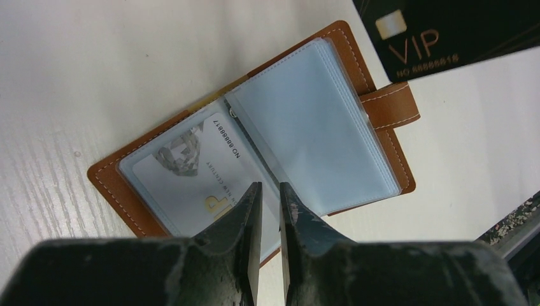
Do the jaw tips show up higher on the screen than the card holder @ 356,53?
no
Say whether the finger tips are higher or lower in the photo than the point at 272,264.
higher
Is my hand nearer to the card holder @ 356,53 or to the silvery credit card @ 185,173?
silvery credit card
